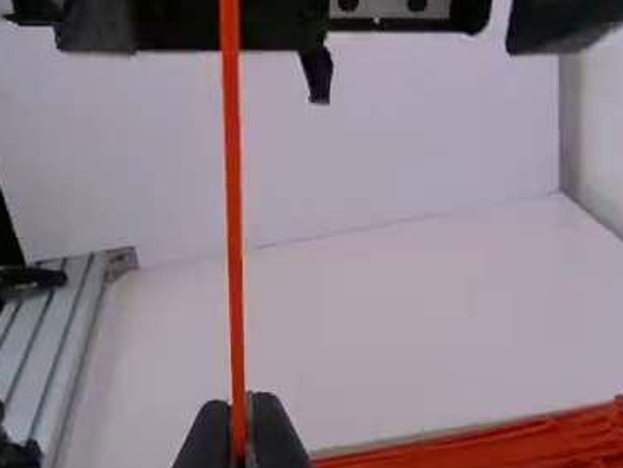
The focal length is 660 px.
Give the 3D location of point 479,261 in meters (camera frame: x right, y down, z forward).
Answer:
(0.204, 0.033, 0.844)

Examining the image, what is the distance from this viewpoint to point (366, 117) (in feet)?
2.907

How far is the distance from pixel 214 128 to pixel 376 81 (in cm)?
22.1

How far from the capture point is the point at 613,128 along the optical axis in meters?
0.862

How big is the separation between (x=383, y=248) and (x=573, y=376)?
1.018 ft

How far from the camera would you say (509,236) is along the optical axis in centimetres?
89.0

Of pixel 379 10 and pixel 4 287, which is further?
pixel 4 287

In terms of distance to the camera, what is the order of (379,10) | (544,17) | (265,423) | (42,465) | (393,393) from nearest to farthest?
1. (265,423)
2. (544,17)
3. (379,10)
4. (42,465)
5. (393,393)

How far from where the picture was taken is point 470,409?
62.6cm

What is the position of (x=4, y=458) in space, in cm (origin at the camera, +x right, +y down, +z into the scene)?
(-25.4, 18.7, 53.2)

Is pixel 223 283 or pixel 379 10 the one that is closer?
pixel 379 10

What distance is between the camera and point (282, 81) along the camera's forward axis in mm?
847

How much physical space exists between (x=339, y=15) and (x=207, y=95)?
677mm

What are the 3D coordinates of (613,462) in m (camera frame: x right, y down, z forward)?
(0.233, 0.176, 0.551)

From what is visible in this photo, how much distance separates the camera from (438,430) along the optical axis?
606mm

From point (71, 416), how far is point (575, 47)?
621mm

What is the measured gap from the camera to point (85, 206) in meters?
0.884

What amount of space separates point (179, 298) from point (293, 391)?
24.1 centimetres

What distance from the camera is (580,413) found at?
0.600 m

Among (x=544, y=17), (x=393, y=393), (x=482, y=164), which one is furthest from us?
(x=482, y=164)

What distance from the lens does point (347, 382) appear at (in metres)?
0.673

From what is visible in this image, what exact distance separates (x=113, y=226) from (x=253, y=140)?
230 mm

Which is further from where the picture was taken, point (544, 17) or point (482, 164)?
point (482, 164)
